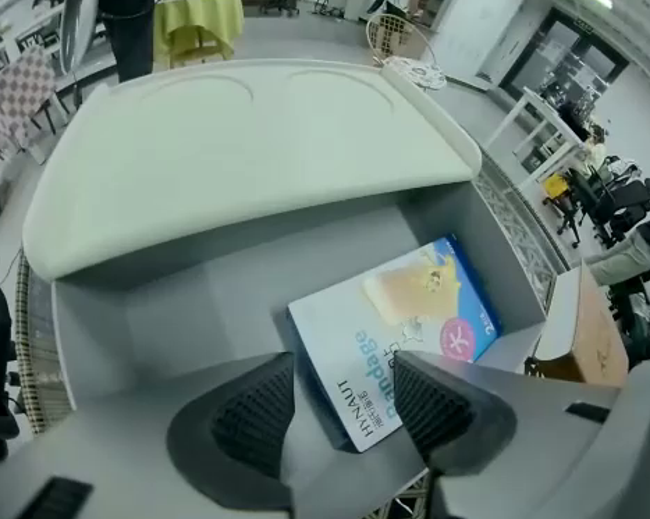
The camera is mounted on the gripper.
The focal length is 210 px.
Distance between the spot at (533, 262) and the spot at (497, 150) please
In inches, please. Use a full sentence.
The 3D distance between the spot at (533, 262) and the spot at (497, 150) comes to 100.3 inches.
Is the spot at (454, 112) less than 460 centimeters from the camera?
Yes
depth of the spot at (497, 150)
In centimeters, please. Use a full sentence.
The depth of the spot at (497, 150) is 172.3 centimeters.
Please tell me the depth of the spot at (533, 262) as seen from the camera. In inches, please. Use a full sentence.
The z-distance from the camera to the spot at (533, 262) is 8.1 inches.
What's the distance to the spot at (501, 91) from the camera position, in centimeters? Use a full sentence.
The spot at (501, 91) appears at a camera distance of 280.1 centimeters.
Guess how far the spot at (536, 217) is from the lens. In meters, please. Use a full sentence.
The spot at (536, 217) has a depth from the camera of 0.237 meters.
